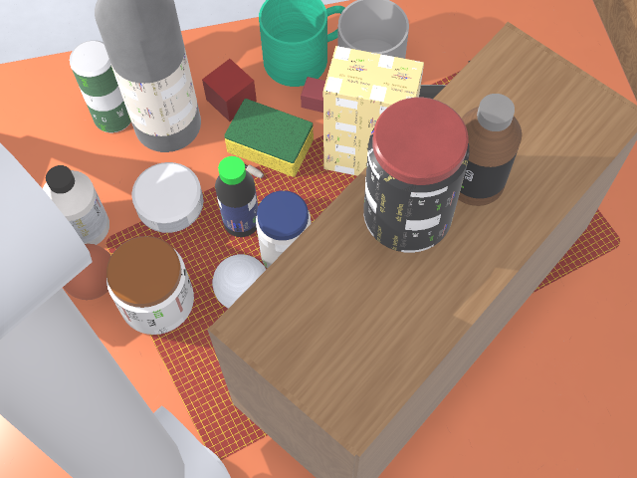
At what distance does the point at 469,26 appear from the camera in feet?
4.256

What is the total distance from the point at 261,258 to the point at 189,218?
0.331 ft

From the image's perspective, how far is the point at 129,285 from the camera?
1.030 m

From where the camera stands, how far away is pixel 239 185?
3.487ft

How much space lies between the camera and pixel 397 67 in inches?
41.51

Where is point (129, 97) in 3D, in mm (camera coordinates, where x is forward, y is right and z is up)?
(1114, -225, 169)

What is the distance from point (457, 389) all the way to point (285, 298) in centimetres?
31.5

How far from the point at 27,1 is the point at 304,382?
0.960 m

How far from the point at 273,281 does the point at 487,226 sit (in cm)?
20.9

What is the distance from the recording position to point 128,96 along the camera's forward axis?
1113 mm

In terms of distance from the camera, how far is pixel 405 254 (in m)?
0.872

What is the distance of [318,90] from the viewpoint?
3.996 feet

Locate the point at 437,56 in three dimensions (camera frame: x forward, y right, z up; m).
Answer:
(1.276, 0.162, 0.249)

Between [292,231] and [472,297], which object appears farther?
[292,231]

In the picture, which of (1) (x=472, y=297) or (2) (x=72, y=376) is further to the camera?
(1) (x=472, y=297)

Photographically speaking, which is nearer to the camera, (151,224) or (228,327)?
(228,327)

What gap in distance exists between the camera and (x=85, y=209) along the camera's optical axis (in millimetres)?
1084
